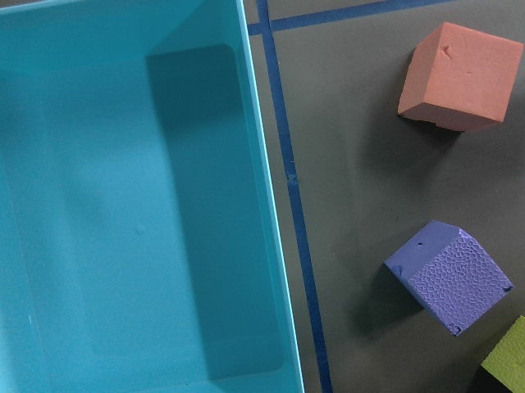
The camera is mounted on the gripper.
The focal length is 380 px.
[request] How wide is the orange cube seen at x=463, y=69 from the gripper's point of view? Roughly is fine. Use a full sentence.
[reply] The estimated width of the orange cube seen at x=463, y=69 is 80 millimeters.
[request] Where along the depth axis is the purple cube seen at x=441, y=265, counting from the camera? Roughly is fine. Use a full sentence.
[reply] From where the picture was taken, the purple cube seen at x=441, y=265 is about 293 millimeters away.
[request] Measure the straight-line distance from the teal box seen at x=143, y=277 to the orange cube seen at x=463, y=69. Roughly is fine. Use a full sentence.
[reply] Taking depth into account, the teal box seen at x=143, y=277 and the orange cube seen at x=463, y=69 are 315 millimeters apart.
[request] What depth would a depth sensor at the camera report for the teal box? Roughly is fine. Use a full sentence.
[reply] The teal box has a depth from the camera of 348 millimeters.
